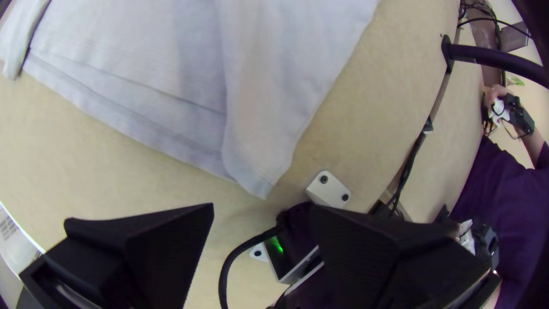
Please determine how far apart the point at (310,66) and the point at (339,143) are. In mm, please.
approx 73 mm

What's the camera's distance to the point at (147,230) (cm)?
Somewhere near 5 cm.

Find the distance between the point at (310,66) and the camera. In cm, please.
Around 14 cm.

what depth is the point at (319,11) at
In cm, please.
Its depth is about 12 cm.

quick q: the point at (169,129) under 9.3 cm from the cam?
no

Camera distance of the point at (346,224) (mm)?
Estimated at 73 mm.

